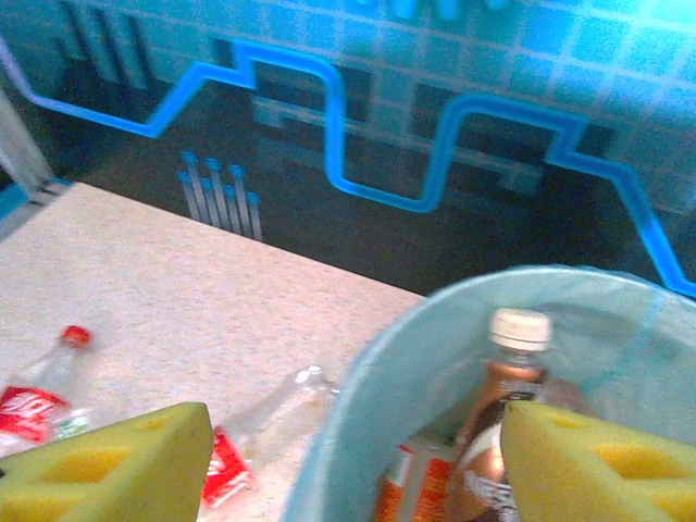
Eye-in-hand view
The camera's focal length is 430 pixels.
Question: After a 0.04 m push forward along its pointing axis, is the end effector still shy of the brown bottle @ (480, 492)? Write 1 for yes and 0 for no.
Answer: 1

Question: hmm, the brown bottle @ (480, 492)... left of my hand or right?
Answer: right

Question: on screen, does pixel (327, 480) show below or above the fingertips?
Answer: below

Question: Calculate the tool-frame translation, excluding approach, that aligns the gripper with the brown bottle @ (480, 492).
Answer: right by 0.067 m / down by 0.134 m

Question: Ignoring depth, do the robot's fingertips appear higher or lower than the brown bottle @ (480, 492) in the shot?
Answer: higher

